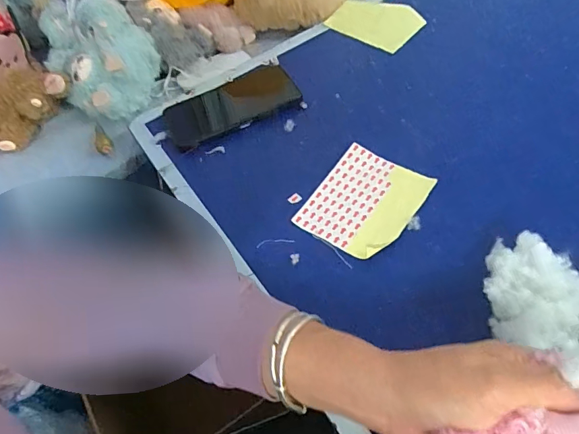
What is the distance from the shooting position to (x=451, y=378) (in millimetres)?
250

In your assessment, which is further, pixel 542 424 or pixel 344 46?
pixel 344 46

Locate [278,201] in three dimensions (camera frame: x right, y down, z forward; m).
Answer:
(-0.012, -0.017, 0.463)

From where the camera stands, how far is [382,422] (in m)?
0.272

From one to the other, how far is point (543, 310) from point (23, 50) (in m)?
0.711

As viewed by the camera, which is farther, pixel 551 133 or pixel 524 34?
pixel 524 34

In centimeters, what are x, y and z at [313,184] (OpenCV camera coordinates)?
(2.6, -3.4, 46.5)

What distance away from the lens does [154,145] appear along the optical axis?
1.723ft

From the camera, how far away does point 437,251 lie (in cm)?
40.9

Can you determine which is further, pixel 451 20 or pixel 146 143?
pixel 451 20

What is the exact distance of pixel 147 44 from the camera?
1.959 ft

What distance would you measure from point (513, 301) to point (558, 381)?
94 mm

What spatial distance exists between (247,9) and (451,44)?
29.5cm

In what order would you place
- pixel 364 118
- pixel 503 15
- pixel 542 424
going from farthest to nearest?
1. pixel 503 15
2. pixel 364 118
3. pixel 542 424

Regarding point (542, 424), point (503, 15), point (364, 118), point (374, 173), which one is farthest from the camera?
point (503, 15)

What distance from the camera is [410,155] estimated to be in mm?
480

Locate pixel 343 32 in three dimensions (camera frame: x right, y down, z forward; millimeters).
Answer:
(77, -262, 623)

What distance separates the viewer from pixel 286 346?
0.305 m

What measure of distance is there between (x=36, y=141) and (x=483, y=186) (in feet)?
1.870

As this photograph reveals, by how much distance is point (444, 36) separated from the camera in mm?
577

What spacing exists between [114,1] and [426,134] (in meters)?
0.467

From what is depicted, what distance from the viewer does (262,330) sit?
1.153 feet

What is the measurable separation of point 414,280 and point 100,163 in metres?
0.424
